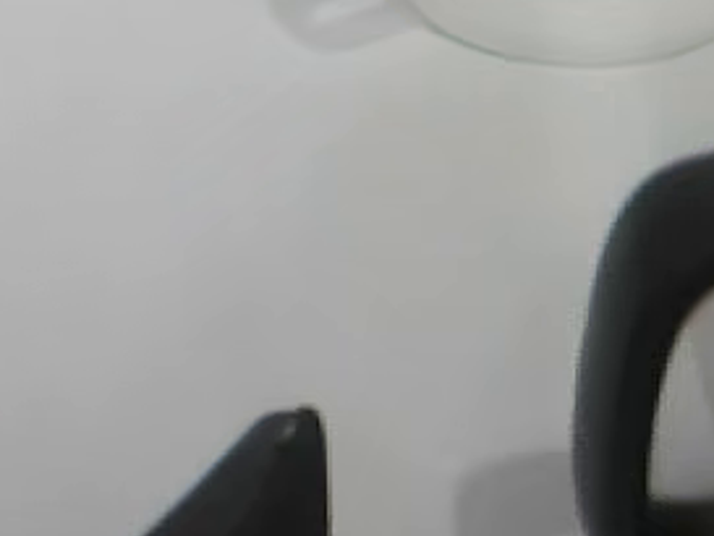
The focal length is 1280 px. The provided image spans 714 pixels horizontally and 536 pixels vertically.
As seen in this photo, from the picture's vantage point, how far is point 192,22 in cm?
30.0

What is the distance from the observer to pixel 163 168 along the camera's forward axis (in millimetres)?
251

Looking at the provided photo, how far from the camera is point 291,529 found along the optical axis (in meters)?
0.107

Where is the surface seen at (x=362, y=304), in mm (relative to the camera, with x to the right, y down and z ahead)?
(1, 6, 214)

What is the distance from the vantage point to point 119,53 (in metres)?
0.290

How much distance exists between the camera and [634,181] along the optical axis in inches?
9.40

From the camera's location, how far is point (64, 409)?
199 mm

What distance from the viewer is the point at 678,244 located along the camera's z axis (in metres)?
0.111

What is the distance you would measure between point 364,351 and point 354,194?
44 millimetres

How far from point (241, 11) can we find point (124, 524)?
0.155m

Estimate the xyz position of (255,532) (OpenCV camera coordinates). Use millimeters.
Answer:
(-7, 19, 97)

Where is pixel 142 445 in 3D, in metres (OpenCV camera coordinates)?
(-0.030, 0.025, 0.192)

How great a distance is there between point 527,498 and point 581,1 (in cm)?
12.8

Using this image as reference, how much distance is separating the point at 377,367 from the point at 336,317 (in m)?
0.014

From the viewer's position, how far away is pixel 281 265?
0.735 ft

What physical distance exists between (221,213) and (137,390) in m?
0.047

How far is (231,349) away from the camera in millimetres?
207

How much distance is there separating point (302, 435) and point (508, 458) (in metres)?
0.077
